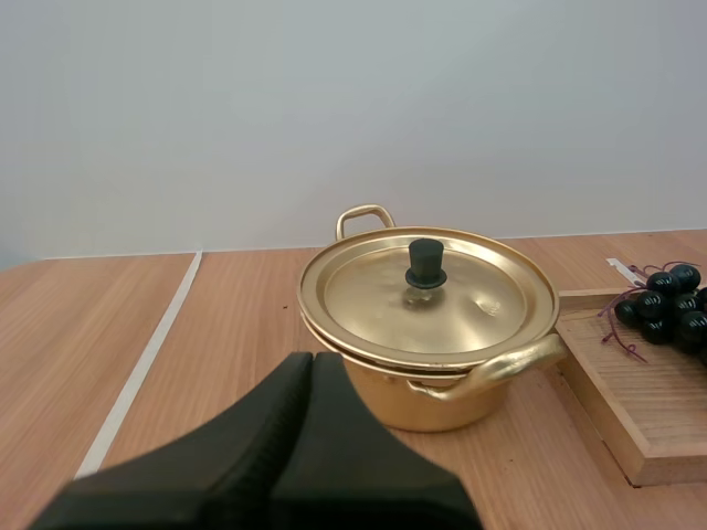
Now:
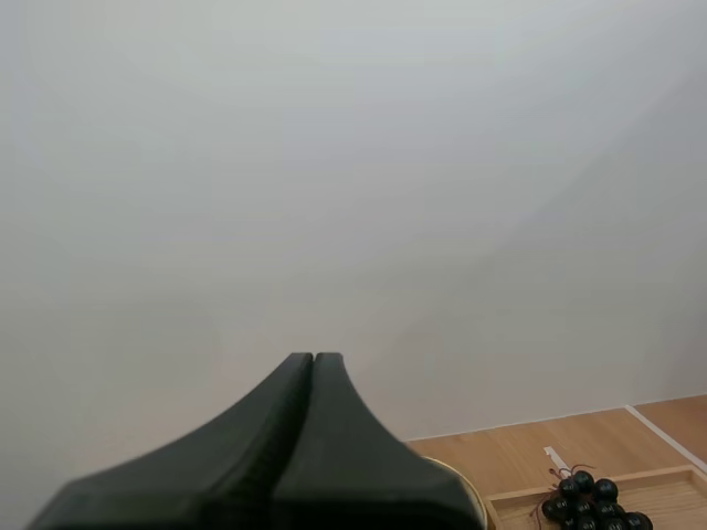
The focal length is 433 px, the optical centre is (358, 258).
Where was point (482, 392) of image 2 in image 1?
[536, 186]
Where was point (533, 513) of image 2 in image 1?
[602, 314]
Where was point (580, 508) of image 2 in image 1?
[681, 305]
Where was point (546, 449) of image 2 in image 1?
[609, 261]
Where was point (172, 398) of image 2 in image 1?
[125, 148]
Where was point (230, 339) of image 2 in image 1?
[199, 63]
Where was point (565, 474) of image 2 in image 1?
[636, 285]
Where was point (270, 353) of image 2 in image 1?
[256, 93]
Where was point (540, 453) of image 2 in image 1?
[602, 263]
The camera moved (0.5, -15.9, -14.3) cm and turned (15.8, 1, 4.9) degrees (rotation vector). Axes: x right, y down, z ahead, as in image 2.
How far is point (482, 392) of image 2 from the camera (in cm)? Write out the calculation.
Match in image 1: (536, 186)
Lens distortion: small
Corrected for the turn = (536, 186) rotated by (-15.8, -1, -4.9) degrees = (524, 292)
Shift in y = 292 - 392 = -100 px
Pixels from centre = 292 - 258 = 34 px
Depth = (focal length · move down - pixels from centre · move ahead) / shift = (433 · (-15.9) - 34 · (-14.3)) / (-100) = (-6884.7 - (-486.2)) / (-100) = -6398.5 / (-100) = 64.0 cm
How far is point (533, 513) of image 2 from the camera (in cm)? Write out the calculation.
Match in image 1: (602, 314)
Lens distortion: small
Corrected for the turn = (602, 314) rotated by (-15.8, -1, -4.9) degrees = (618, 419)
Shift in y = 419 - 513 = -94 px
Pixels from centre = 419 - 258 = 161 px
Depth = (focal length · move down - pixels from centre · move ahead) / shift = (433 · (-15.9) - 161 · (-14.3)) / (-94) = (-6884.7 - (-2302.3)) / (-94) = -4582.4 / (-94) = 48.7 cm
